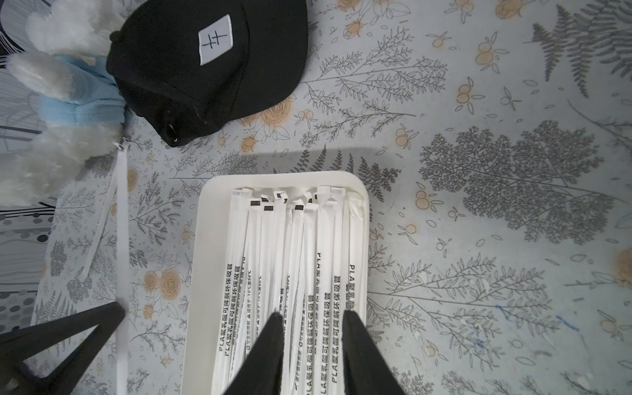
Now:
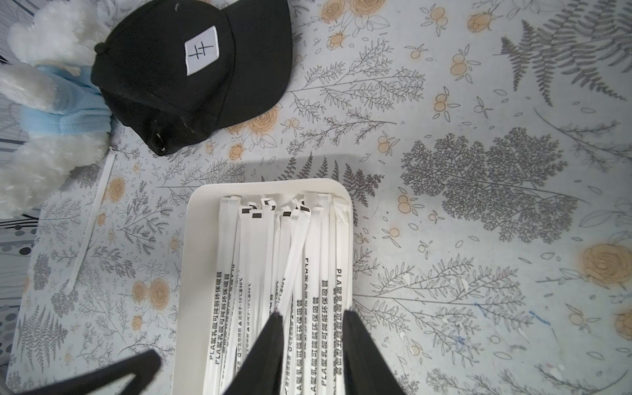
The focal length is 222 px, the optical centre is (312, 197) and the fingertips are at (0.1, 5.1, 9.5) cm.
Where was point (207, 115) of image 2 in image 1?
[220, 106]
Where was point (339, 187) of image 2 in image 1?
[355, 181]
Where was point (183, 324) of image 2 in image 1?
[193, 314]
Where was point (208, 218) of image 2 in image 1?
[219, 210]
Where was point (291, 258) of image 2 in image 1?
[303, 252]
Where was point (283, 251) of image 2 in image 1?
[295, 245]
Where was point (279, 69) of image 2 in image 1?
[293, 59]
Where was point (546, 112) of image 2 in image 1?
[581, 104]
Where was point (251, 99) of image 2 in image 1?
[264, 90]
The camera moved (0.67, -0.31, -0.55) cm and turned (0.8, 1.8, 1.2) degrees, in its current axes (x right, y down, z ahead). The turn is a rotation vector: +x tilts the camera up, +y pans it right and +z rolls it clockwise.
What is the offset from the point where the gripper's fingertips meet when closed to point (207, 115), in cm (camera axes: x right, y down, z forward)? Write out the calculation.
Match in image 1: (220, 106)
Lens distortion: small
Corrected for the turn = (220, 106) rotated by (-0.8, -1.8, -1.2) degrees = (210, 110)
Disparity in y = 110 - 115 = -5 px, too small to triangulate
Estimated depth ≈ 27.4 cm
Right of the camera ≈ -13.0 cm
Down from the camera ≈ -9.5 cm
Offset = (right, down, depth) - fingertips = (-13.0, -9.5, 27.4) - (0.1, 5.1, 9.5) = (-13.1, -14.6, 17.9) cm
Between the fingers? no
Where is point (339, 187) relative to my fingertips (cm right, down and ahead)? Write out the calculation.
Match in image 1: (355, 181)
Lens distortion: small
Corrected for the turn = (355, 181) rotated by (-0.8, -1.8, -1.2) degrees = (347, 183)
Disparity in x = 347 - 339 = 8 px, too small to triangulate
Estimated depth ≈ 19.6 cm
Right of the camera = (x - centre x) * depth / focal length = (339 - 312) * 19.6 / 222 = 2.4 cm
Down from the camera = (y - centre y) * depth / focal length = (187 - 197) * 19.6 / 222 = -0.9 cm
Offset = (right, down, depth) - fingertips = (2.4, -0.9, 19.6) - (0.1, 5.1, 9.5) = (2.3, -6.0, 10.1) cm
Between the fingers? no
